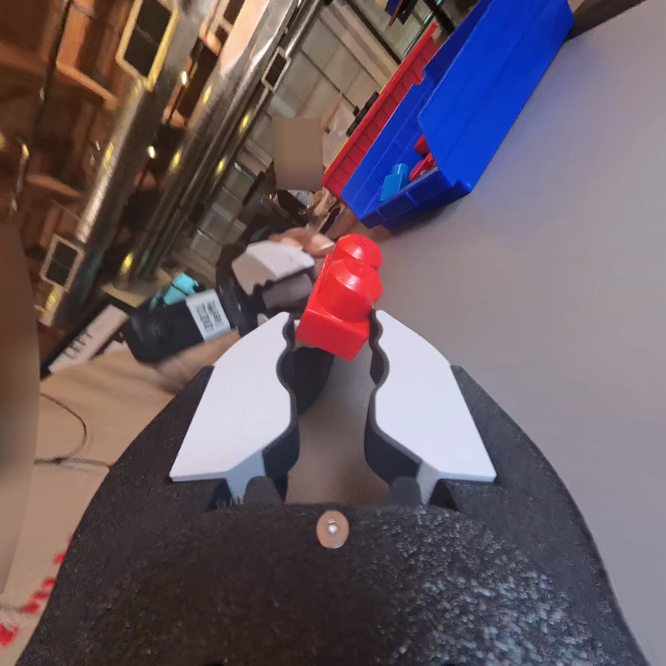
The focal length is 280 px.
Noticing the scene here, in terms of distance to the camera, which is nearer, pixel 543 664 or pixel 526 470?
pixel 543 664

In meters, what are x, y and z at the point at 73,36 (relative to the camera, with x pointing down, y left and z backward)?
(-2.835, 2.483, -2.672)

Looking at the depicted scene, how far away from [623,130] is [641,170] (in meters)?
0.055

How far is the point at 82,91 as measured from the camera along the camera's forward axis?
111.00 inches

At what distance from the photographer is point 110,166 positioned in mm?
3057

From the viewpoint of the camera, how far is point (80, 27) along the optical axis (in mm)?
2678

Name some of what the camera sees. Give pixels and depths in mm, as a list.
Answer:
- blue block (394, 180): 410 mm
- red bin (378, 108): 685 mm
- blue bin (450, 126): 291 mm

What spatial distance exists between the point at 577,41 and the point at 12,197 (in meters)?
4.701

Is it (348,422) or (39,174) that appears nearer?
(348,422)

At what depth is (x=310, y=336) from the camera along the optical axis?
0.129 meters

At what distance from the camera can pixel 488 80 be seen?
0.301 meters

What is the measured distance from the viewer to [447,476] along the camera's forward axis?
0.062m

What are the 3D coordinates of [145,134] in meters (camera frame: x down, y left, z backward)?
(-2.197, 2.074, -3.085)

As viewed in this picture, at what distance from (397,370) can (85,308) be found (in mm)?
6082

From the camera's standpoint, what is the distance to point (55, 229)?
3.772 metres

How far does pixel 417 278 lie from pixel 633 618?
0.271 m

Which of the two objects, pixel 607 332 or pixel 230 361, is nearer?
pixel 230 361

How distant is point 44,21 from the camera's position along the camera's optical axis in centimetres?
240.0
